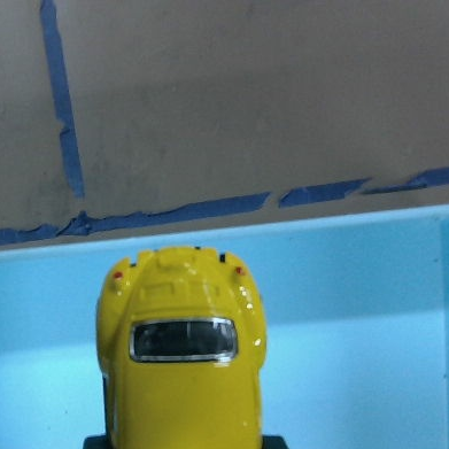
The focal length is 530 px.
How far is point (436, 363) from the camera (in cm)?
32.5
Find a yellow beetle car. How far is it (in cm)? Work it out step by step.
Pixel: (182, 338)
Endpoints: (104, 400), (259, 398)
Apparent span = √((259 - 104)² + (400 - 398)²) = 155 px
Physical span ≈ 4.1 cm
Depth = focal length × physical span / apparent span = 530 × 4.1 / 155 = 14.0 cm
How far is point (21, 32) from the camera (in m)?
0.31
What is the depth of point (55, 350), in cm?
33.3
